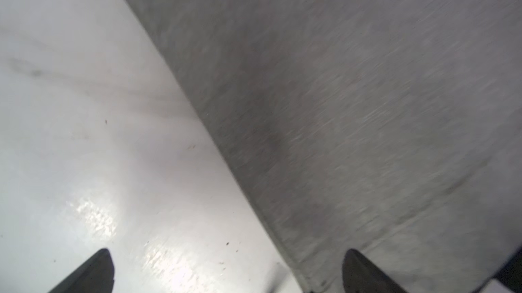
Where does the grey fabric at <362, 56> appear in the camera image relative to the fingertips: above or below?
above
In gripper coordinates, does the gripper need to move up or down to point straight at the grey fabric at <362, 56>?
up
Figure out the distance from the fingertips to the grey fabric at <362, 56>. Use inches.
roughly 5.1 in
